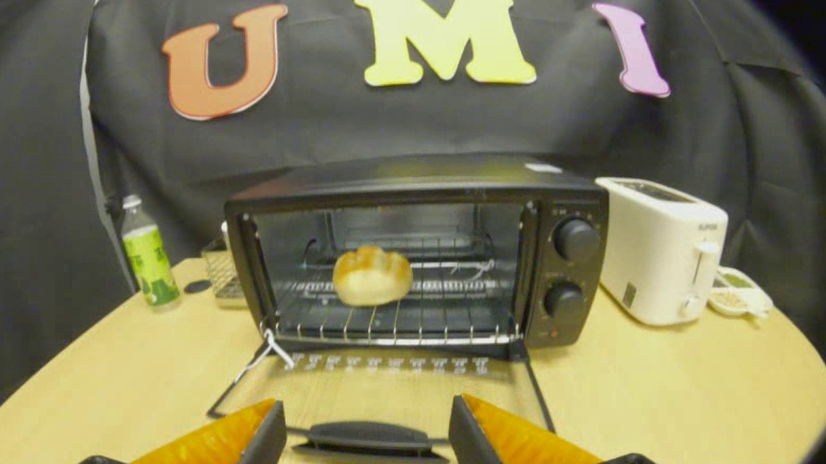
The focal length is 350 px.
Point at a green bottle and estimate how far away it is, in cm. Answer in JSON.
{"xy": [145, 256], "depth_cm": 42.9}
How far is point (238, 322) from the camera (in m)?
0.448
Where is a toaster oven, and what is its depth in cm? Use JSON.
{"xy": [415, 246], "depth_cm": 50.9}
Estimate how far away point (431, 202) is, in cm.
25.6
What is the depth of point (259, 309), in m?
0.330
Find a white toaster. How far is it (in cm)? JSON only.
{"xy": [664, 246], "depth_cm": 27.6}
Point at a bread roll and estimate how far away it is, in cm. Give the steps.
Pixel: (372, 276)
Opposite edges: (332, 276), (412, 276)
Size in the image = 412 − 332 = 80 px
True size ≈ 7.2 cm
Distance = focal length × true size ÷ size in the image = 350 × 7.2 ÷ 80 = 31.5 cm
